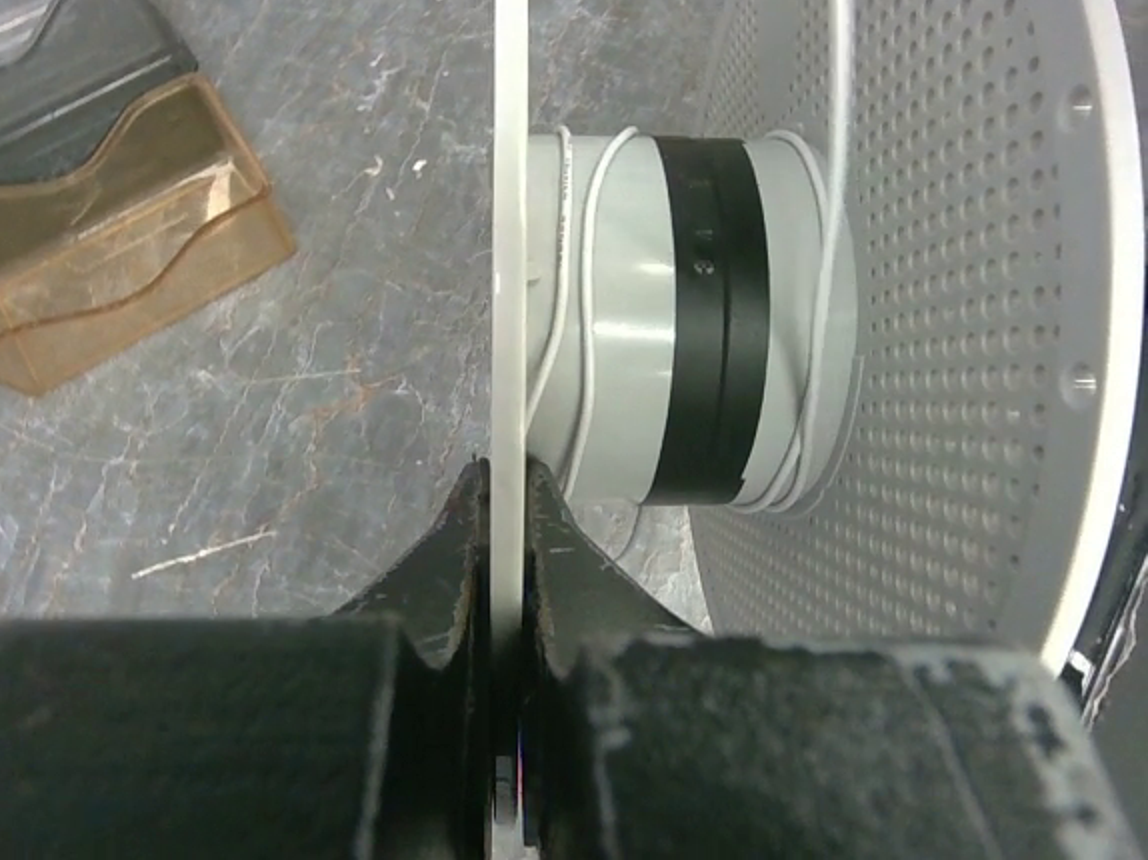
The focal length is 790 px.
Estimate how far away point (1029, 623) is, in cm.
9.1
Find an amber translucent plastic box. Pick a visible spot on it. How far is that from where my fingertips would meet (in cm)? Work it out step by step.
Where the fingertips would meet: pixel (507, 484), depth ≈ 14.9 cm
Amber translucent plastic box: pixel (31, 281), depth ≈ 41.2 cm
Forward = object depth - fingertip depth = 41.2 - 14.9 = 26.3 cm
Right of the fingertips ≈ -25.7 cm
Down from the fingertips ≈ -7.3 cm
Total distance = sqrt(forward^2 + right^2 + down^2) = sqrt(26.3^2 + (-25.7)^2 + (-7.3)^2) = 37.5 cm
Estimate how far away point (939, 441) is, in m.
0.109
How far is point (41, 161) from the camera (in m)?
0.436
